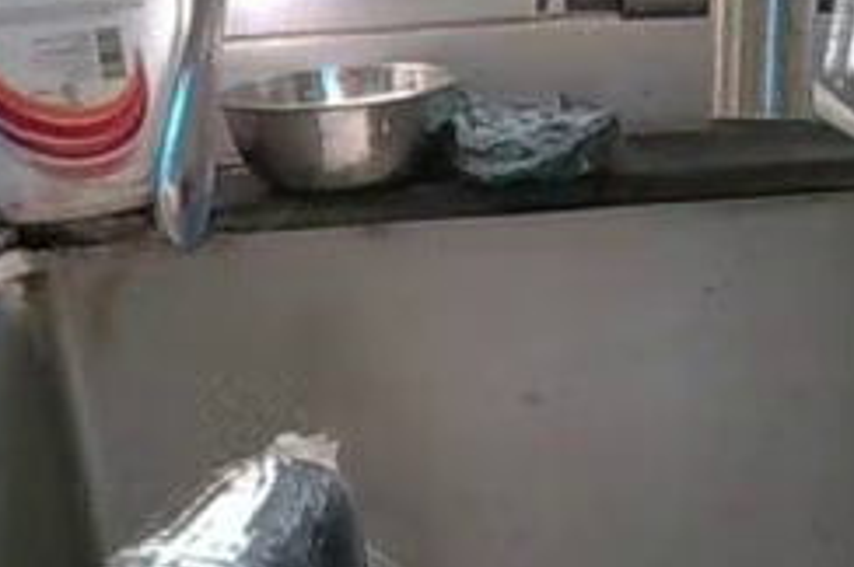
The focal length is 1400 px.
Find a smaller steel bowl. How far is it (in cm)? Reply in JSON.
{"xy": [334, 127], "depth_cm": 47.1}
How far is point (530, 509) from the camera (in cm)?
53.1
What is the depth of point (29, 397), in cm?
46.2
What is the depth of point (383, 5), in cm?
50.6
